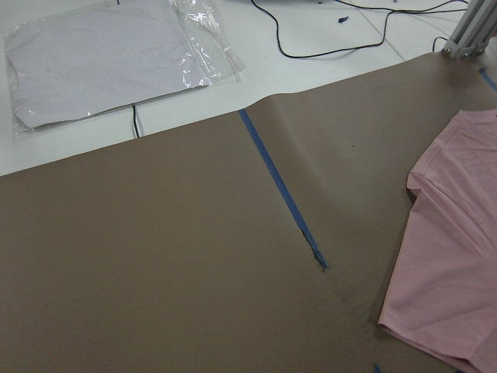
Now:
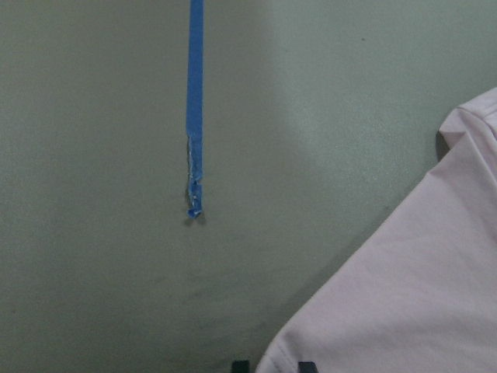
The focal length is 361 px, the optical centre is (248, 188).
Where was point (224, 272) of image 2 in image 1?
[349, 286]
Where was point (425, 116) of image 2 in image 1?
[398, 182]
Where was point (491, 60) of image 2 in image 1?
[415, 138]
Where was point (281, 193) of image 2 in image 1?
[355, 243]
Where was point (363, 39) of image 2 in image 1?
[352, 146]
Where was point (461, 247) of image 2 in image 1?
[436, 241]
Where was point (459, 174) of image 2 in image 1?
[423, 207]
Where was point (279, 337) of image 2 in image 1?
[385, 304]
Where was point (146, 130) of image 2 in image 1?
[280, 232]
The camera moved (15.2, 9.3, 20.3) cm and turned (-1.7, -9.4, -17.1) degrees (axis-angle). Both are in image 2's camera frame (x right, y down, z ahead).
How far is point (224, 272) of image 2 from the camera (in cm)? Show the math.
Same point in image 1: (349, 286)
Lens distortion: small
Corrected for the turn = (349, 286) rotated by (1.7, 9.4, 17.1) degrees = (380, 315)
Parallax in x = 380 − 224 = 156 px
Pixels from centre = 380 − 248 = 132 px
Depth = (focal length × move right − pixels from centre × move ahead) / parallax = (361 × 15.2 − 132 × 20.3) / 156 = (5487.2 − 2679.6) / 156 = 2807.6 / 156 = 18.0 cm
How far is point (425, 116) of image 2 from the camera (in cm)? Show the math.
Same point in image 1: (398, 182)
Lens distortion: small
Corrected for the turn = (398, 182) rotated by (1.7, 9.4, 17.1) degrees = (468, 228)
Parallax in y = 228 − 116 = 112 px
Pixels from centre = 228 − 188 = 40 px
Depth = (focal length × move down − pixels from centre × move ahead) / parallax = (361 × 9.3 − 40 × 20.3) / 112 = (3357.3 − 812) / 112 = 2545.3 / 112 = 22.7 cm
